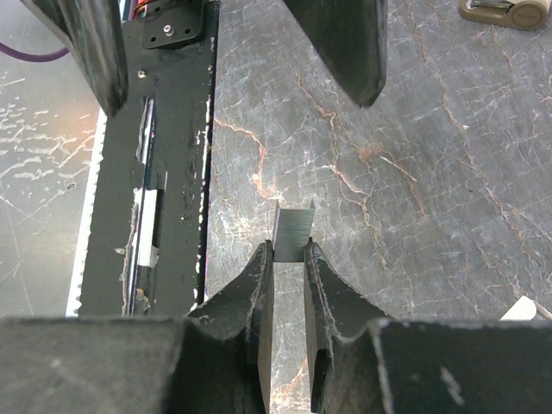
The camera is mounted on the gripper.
From the camera's viewpoint, the farther of point column 28, row 259 and point column 243, row 324 is point column 28, row 259.
The depth of point column 294, row 88 is 332mm.
Taking depth into account, point column 292, row 152 and point column 294, row 88 are 63mm apart.
In the real scene, point column 243, row 324 and point column 485, row 279 are separated by 225mm, point to point.
Point column 485, row 279 has a depth from the camera of 240mm.
Judging by eye, point column 85, row 226 is 354mm from the camera.
The depth of point column 292, row 152 is 313mm.
In the real scene, point column 145, row 298 and point column 85, row 226 are separated by 98mm, point to point.
